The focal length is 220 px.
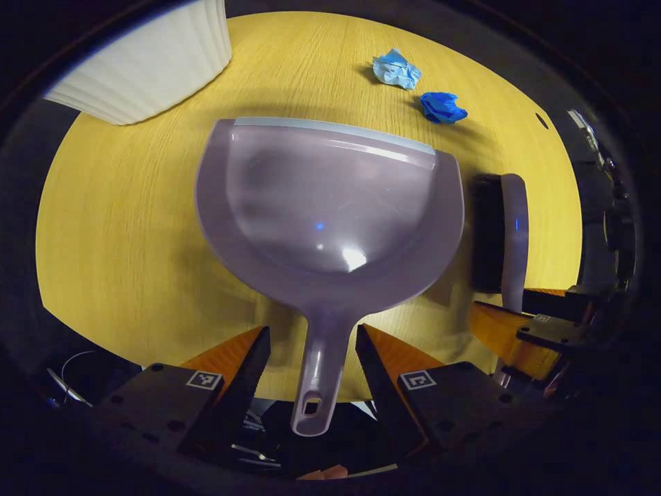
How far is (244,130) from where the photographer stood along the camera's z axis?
15.8cm

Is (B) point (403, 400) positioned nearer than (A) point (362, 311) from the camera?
Yes

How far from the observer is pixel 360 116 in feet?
0.615

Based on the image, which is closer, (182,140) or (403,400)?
(403,400)

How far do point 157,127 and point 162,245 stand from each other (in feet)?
0.489

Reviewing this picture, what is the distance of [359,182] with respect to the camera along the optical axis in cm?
17.7

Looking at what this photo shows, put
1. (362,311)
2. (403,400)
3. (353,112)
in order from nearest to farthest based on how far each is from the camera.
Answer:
(403,400)
(362,311)
(353,112)

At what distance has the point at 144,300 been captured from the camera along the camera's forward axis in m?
0.155

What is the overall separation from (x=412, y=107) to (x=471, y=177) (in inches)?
4.59

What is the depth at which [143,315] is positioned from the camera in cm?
15.5

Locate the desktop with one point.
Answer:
(118,234)

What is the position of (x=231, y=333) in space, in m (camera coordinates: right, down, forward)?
(-0.089, 0.089, 0.173)

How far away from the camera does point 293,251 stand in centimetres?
16.9

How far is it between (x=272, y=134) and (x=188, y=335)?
0.226 m

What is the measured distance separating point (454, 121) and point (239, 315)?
0.326 m

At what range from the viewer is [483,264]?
0.645 ft

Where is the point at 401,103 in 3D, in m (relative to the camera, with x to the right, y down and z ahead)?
(0.088, -0.191, 0.196)

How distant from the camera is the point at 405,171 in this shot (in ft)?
0.595
